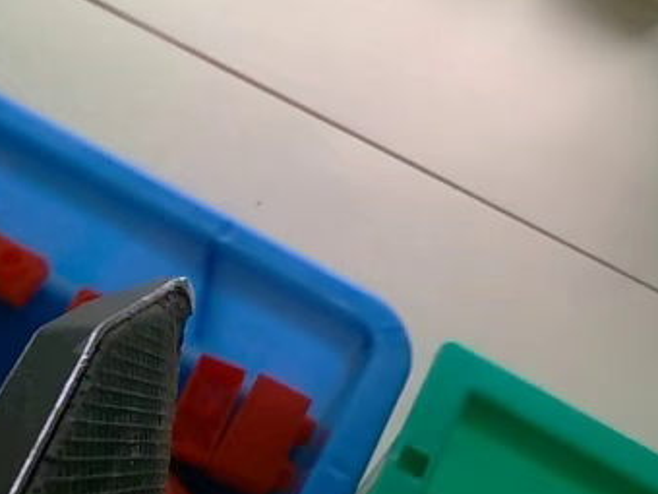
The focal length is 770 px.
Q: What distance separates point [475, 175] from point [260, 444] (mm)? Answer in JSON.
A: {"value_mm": 168}
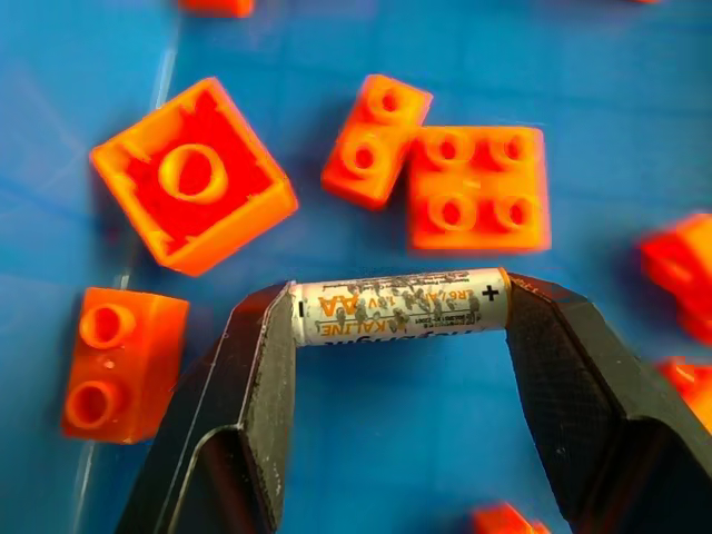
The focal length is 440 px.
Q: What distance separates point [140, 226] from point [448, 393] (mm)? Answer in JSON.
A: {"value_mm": 79}
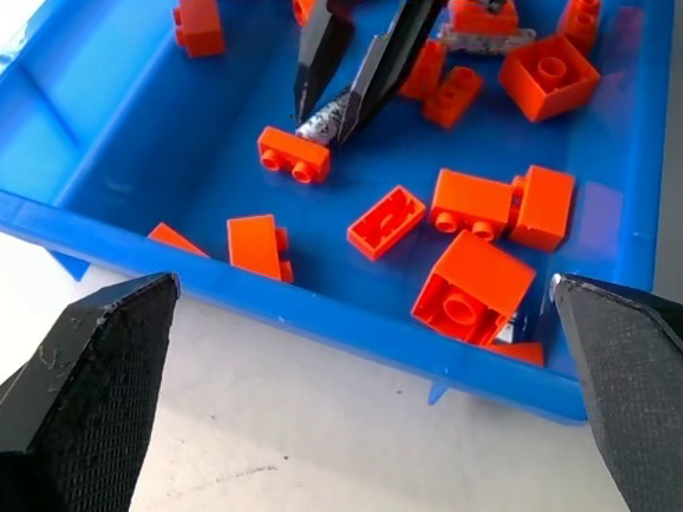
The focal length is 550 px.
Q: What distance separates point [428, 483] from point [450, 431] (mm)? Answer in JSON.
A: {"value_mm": 20}
